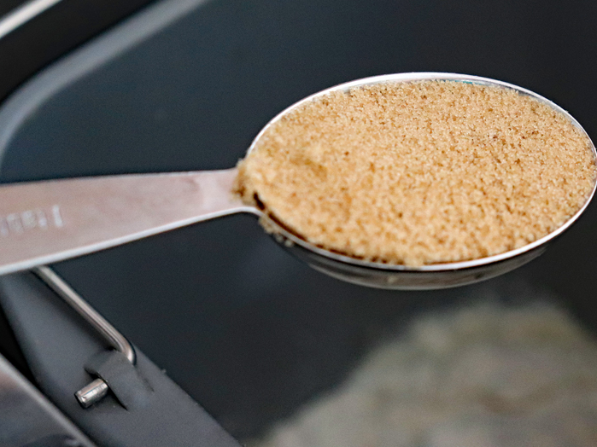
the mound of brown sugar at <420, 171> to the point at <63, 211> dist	45 millimeters
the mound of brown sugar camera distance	156 millimeters
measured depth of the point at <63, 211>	146 millimeters
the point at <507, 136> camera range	163 millimeters
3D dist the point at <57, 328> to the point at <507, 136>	66 millimeters
